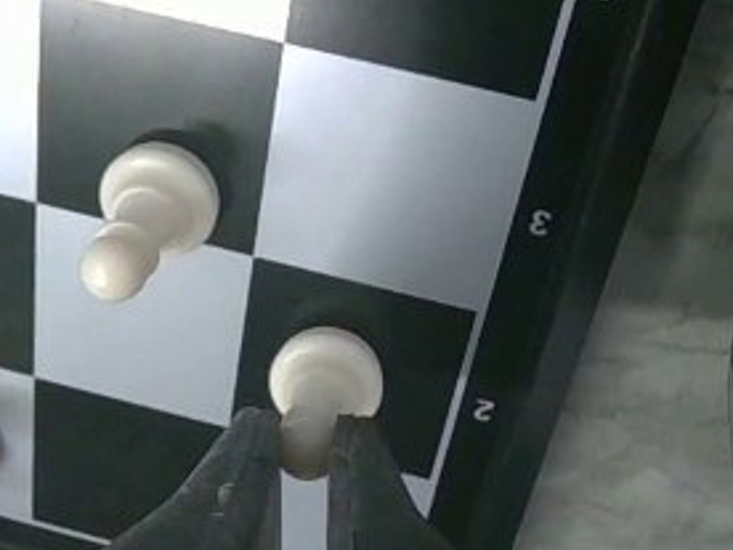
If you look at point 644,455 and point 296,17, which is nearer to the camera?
point 296,17

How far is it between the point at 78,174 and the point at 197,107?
0.02 m

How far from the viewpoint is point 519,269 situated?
0.15 m

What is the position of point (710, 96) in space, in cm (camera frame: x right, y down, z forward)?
(4.5, -2.4, 15.4)

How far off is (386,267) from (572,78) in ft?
0.12

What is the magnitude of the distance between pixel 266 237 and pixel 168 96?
0.02 m

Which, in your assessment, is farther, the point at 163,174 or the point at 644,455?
the point at 644,455

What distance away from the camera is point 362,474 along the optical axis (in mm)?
115

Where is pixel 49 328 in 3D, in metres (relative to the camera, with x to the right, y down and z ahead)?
(-0.048, 0.008, 0.172)

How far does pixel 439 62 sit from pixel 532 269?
0.101 ft

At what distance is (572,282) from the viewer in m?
0.15

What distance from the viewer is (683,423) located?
182 mm

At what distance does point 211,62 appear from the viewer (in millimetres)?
145

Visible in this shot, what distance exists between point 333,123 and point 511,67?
2.4cm

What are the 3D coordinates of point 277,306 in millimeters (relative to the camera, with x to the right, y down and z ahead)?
(-13, 4, 163)

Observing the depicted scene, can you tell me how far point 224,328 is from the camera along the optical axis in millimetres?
166

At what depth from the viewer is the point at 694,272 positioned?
0.17 metres

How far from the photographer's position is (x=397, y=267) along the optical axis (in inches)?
6.12

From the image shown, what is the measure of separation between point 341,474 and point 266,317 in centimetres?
5.0

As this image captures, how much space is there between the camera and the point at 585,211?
14.6 cm
